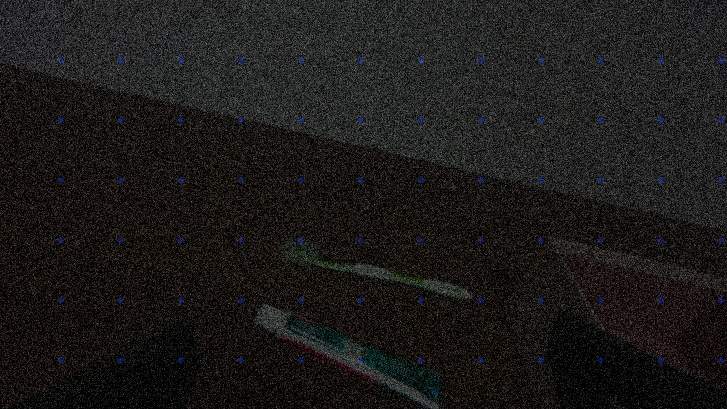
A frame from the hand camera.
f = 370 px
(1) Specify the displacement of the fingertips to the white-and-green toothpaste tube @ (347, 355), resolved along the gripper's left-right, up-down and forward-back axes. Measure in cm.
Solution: 1.4 left, 14.0 down and 11.9 forward
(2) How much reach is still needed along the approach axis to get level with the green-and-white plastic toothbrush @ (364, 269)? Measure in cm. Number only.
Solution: 22.2
